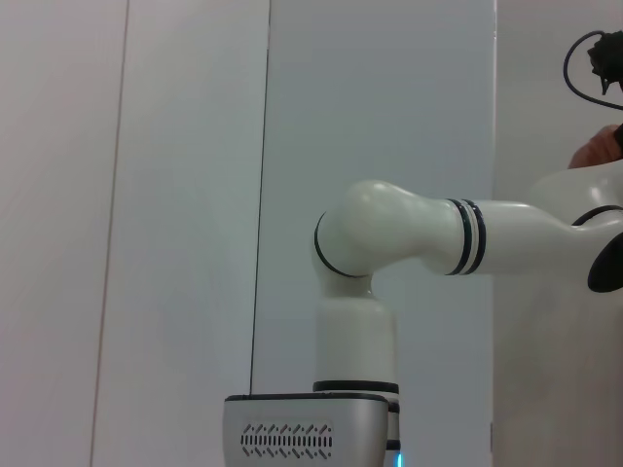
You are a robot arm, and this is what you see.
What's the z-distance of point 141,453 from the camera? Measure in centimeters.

Point 141,453 sits about 72 cm away.

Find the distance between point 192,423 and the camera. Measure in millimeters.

Estimated at 817 mm.

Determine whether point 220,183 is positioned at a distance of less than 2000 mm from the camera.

Yes.

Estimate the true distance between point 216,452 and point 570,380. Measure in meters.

Approximately 1.12 m.

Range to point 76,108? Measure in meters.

About 0.63 m.

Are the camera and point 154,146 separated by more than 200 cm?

No.

